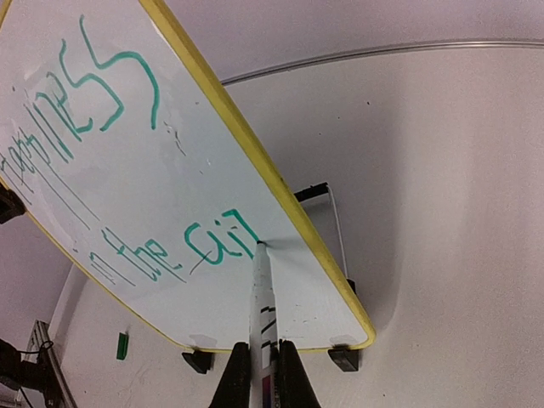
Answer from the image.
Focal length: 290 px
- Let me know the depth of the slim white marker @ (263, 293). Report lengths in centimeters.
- 11.2 centimeters.
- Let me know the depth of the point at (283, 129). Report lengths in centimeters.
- 39.2 centimeters.
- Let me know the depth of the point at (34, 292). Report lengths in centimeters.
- 57.5 centimeters.
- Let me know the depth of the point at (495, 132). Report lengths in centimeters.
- 21.4 centimeters.
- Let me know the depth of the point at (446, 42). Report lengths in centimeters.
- 29.9 centimeters.
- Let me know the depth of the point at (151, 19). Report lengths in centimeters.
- 8.1 centimeters.
